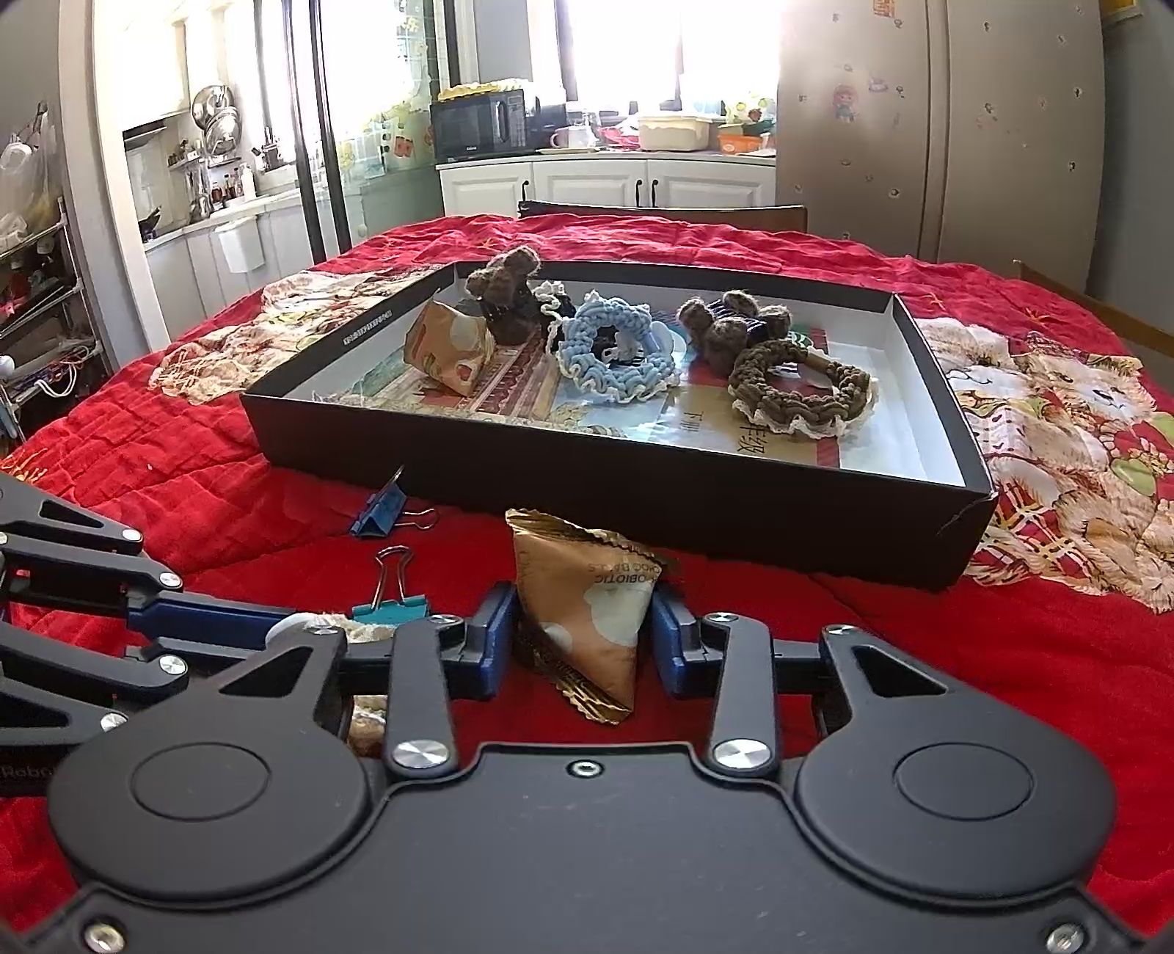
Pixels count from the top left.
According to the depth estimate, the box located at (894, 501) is 147 mm from the camera.
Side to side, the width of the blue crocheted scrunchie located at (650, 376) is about 59 mm.
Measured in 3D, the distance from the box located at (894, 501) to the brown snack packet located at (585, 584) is 97 mm.
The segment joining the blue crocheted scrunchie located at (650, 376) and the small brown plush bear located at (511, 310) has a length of 106 mm.
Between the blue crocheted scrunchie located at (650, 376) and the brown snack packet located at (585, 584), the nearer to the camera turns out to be the brown snack packet.
